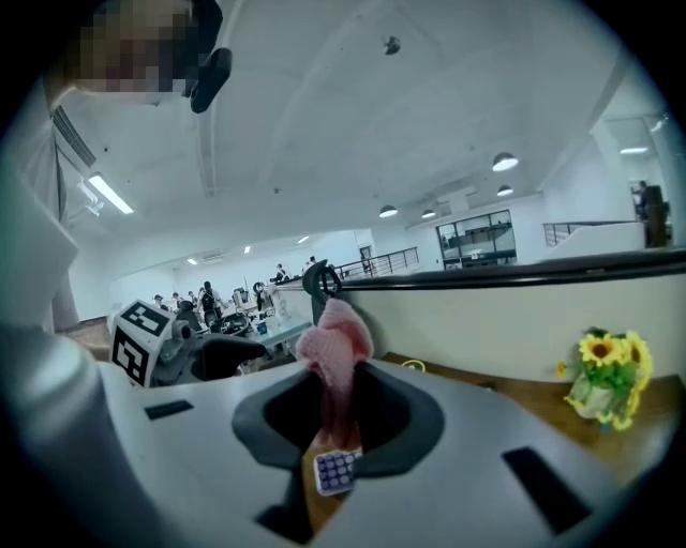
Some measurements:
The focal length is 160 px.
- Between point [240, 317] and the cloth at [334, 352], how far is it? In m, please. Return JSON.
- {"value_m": 1.51}
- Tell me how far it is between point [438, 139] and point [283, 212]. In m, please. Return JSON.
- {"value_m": 3.96}
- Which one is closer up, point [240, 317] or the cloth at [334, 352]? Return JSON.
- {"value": "cloth at [334, 352]"}
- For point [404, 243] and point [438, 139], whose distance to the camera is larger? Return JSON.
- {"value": "point [404, 243]"}
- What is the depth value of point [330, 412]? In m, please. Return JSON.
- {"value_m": 0.09}
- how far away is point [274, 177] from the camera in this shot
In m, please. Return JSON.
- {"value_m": 3.23}
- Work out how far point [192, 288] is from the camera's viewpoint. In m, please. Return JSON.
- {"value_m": 3.87}
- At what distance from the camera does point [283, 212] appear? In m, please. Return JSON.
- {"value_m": 3.70}
